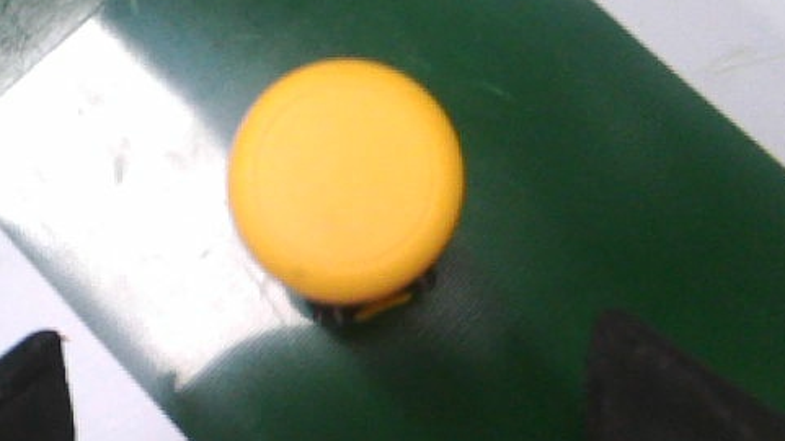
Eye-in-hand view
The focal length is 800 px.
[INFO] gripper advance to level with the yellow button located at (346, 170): 15mm
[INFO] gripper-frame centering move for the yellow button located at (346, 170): right by 1mm; up by 27mm
